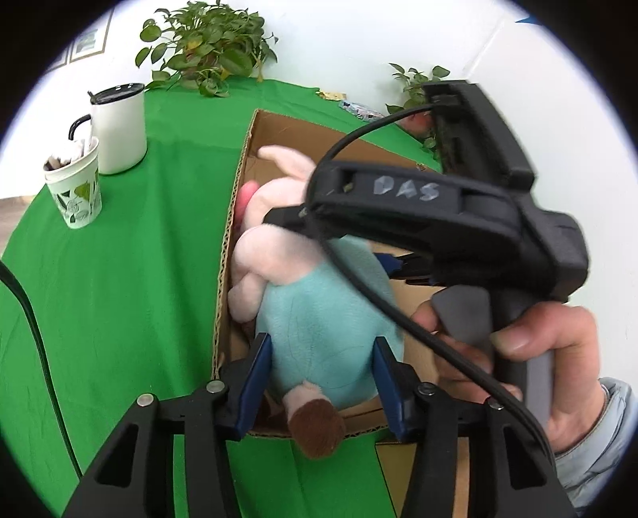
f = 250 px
Of the point at (211, 444) and the point at (212, 284), the camera is farther from the point at (212, 284).
Between the point at (152, 282) and the point at (176, 182), the one that comes first in depth is the point at (152, 282).
The distance from the camera to the point at (264, 430) is 107 mm.
Relative to the camera, the point at (323, 320) sits at a depth of 104 mm.
Measured from the camera, the point at (375, 449) is 170 mm away.
The segment joining the point at (211, 444) and the point at (152, 282) has a length of 172 mm.
